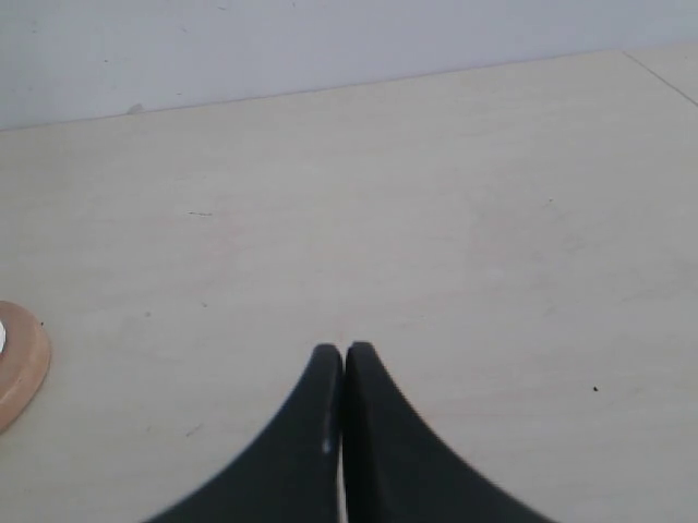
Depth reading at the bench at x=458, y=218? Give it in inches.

That's 16.6 inches.

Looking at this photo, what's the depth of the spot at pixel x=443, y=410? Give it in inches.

Depth: 11.4 inches.

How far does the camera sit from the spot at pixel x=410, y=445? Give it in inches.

3.0 inches.

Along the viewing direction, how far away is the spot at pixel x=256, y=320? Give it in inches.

I'd say 14.0 inches.

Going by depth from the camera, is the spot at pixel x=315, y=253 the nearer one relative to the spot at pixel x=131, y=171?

yes

